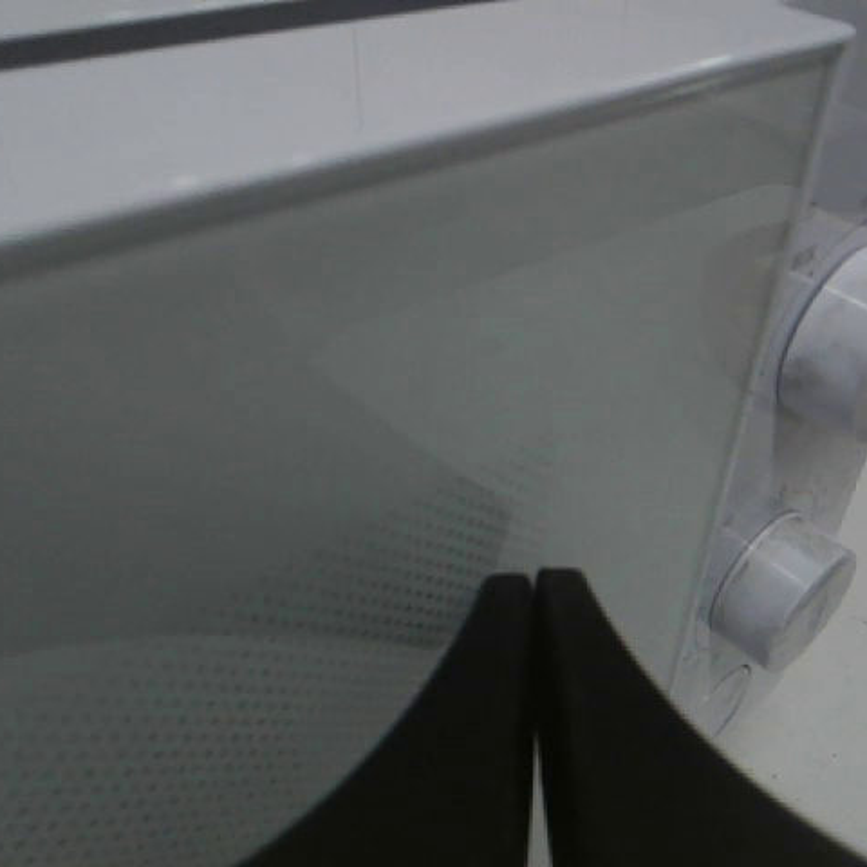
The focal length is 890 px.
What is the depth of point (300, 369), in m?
0.084
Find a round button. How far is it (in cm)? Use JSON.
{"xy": [786, 586], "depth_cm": 20.2}
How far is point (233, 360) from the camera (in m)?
0.078
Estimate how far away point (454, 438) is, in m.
0.104
